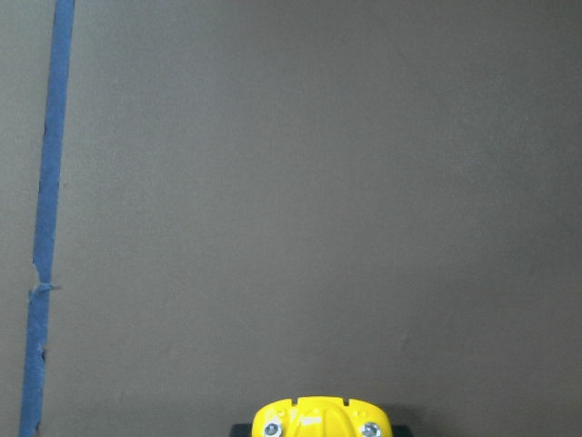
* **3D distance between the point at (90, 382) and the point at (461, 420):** 15.9 centimetres
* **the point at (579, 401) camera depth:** 17.0 centimetres
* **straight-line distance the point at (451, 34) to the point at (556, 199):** 8.8 centimetres
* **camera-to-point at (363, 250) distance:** 18.5 centimetres
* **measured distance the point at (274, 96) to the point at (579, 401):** 18.4 centimetres
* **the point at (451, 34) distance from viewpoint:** 19.5 centimetres
